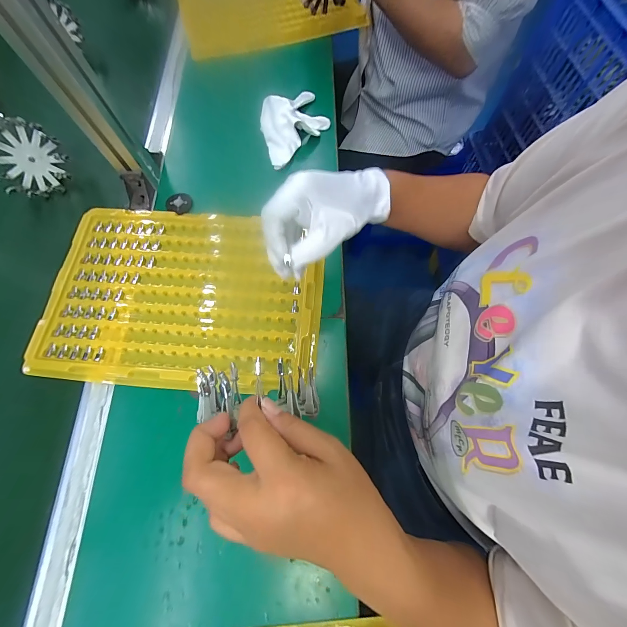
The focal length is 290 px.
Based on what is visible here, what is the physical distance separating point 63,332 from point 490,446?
1.647ft

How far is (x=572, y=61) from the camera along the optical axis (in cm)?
62.4

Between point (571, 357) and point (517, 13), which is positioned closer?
point (571, 357)

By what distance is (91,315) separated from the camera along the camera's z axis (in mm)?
394

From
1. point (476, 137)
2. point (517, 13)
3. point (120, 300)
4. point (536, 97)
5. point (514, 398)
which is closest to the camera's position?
point (514, 398)

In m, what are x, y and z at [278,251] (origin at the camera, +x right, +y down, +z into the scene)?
(-0.032, -0.056, 0.260)

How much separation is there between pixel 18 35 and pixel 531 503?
571 millimetres

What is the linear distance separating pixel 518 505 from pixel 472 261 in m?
0.214

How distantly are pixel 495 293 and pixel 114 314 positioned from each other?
1.487 feet

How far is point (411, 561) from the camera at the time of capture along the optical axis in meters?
0.180

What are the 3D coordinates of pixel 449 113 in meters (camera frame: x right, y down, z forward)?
(0.314, -0.462, 0.662)

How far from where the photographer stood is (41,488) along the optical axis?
0.792 m

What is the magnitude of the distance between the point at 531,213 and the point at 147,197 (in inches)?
20.22

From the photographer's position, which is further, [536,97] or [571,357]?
[536,97]

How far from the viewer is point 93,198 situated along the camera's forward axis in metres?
0.522

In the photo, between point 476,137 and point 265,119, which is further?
point 476,137

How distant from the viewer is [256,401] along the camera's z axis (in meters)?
0.212

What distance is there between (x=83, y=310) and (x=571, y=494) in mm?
527

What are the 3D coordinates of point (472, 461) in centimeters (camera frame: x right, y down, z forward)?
(11.5, 10.7, 20.7)

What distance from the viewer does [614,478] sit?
13.9cm

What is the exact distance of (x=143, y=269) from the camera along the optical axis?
0.415m

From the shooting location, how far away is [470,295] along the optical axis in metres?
0.270

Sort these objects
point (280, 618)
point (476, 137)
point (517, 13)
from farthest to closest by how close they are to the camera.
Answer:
point (476, 137), point (517, 13), point (280, 618)
